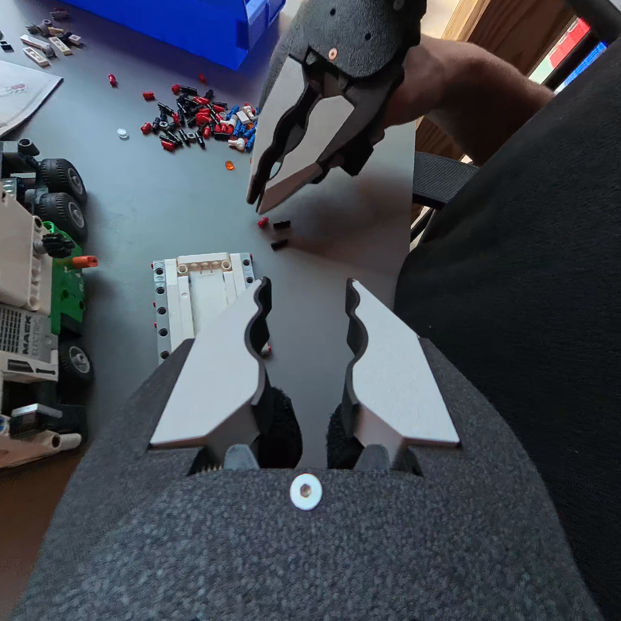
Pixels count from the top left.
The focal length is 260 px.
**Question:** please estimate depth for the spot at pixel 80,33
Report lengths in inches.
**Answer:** Roughly 11.0 in from the viewpoint.

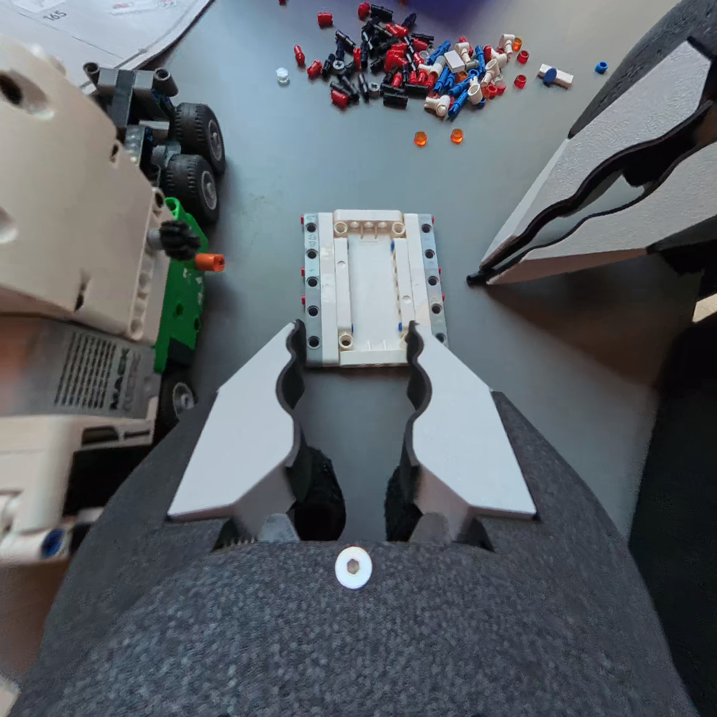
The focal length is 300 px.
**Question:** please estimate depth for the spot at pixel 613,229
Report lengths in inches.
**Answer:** Roughly 5.0 in from the viewpoint.

